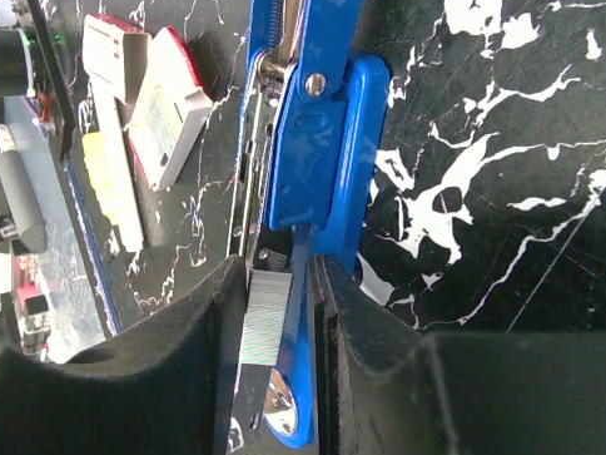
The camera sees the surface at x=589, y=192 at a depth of 9.5 centimetres.
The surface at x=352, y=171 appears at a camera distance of 13.6 centimetres.
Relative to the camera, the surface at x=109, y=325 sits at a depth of 43.0 centimetres.
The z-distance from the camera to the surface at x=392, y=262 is 14.2 centimetres.
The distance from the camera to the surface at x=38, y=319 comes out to 82.0 centimetres.
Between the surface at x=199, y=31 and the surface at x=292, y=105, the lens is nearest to the surface at x=292, y=105.
